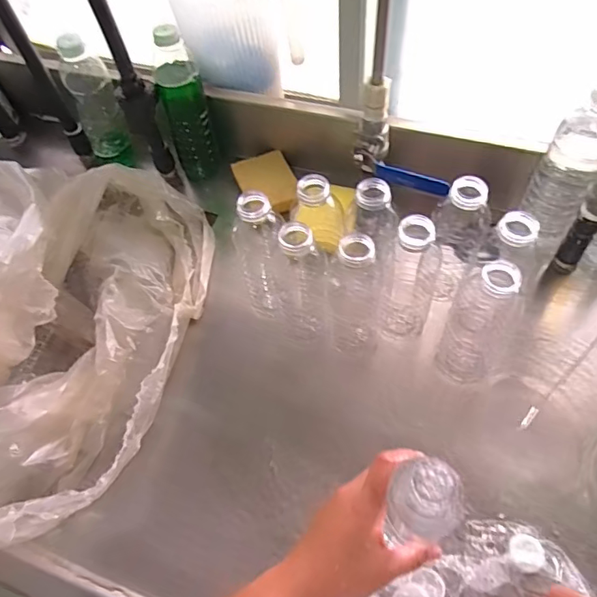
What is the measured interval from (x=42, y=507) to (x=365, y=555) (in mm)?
290

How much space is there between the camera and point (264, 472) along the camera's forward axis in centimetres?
51.4

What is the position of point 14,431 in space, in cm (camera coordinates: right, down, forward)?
(-28.1, 13.2, 49.4)

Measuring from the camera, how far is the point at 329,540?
1.209ft

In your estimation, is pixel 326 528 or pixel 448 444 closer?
pixel 326 528

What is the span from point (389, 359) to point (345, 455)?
120 mm

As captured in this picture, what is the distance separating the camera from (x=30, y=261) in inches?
20.27

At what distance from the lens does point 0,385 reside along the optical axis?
527 mm

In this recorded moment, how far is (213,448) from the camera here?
54.4 centimetres

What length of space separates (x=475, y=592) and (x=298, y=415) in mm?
228

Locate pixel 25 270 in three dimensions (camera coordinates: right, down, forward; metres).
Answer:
(-0.279, -0.028, 0.509)

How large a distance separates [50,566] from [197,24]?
644mm

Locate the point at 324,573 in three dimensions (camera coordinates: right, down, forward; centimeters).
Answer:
(1.9, 20.0, 36.2)

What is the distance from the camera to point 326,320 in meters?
0.576

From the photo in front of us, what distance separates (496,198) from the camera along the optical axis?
0.723 m

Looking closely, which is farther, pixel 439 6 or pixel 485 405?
pixel 439 6

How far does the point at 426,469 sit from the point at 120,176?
1.783ft

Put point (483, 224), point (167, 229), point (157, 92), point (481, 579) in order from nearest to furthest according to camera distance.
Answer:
point (481, 579) → point (483, 224) → point (157, 92) → point (167, 229)

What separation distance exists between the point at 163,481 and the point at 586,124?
0.573 metres

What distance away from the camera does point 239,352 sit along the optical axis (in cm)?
59.0

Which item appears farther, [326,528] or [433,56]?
[433,56]

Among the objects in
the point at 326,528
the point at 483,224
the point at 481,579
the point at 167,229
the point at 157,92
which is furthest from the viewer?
the point at 167,229

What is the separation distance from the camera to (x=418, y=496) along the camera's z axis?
334mm
